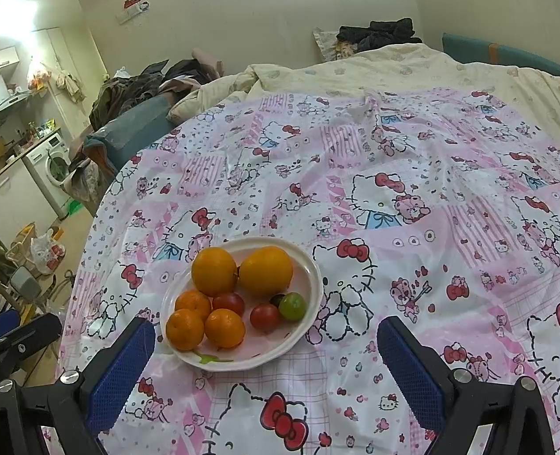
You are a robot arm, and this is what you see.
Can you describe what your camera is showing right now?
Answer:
A plate of round fruit sits on a cartoon-print cloth spread over a bed, with a cream blanket behind it, a washing machine off to the left, and dark gripper fingers at the lower edges.
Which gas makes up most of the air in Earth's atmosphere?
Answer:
Nitrogen gas
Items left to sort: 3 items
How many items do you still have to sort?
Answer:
There are 3 items left to sort.
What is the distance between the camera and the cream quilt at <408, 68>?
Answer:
91.3 cm
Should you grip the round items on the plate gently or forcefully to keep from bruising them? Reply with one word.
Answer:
Gently
